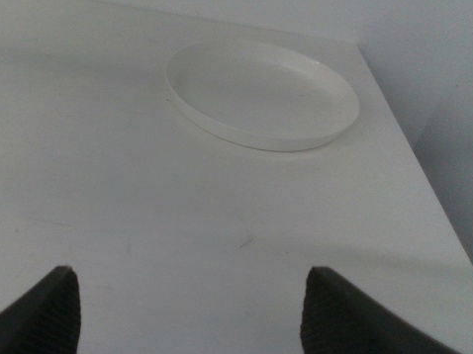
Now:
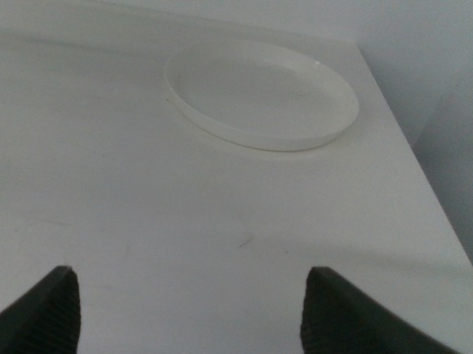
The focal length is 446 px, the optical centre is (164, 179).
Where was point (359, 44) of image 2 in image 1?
[359, 45]
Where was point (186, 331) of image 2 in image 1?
[187, 331]
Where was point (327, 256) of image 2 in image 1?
[327, 256]
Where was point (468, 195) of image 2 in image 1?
[468, 195]
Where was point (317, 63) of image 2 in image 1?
[317, 63]
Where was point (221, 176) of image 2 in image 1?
[221, 176]
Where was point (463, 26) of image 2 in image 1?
[463, 26]
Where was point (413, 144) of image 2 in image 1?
[413, 144]
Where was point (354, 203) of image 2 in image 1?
[355, 202]
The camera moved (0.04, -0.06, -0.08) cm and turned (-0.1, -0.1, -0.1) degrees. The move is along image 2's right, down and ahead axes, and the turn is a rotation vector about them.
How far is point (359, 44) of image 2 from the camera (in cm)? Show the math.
Match in image 1: (359, 45)
Lens distortion: small
With the camera's turn undone = (359, 45) rotated by (0.1, 0.1, 0.1) degrees = (360, 44)
Shift in x = 360 - 359 = 1 px, too small to triangulate
Depth by eye: about 58.3 cm
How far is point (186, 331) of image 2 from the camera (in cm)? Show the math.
Match in image 1: (187, 331)
Lens distortion: small
With the camera's turn undone = (187, 331) rotated by (0.1, 0.1, 0.1) degrees = (188, 330)
Shift in x = 188 - 186 = 2 px, too small to triangulate
Depth by eye: about 23.3 cm
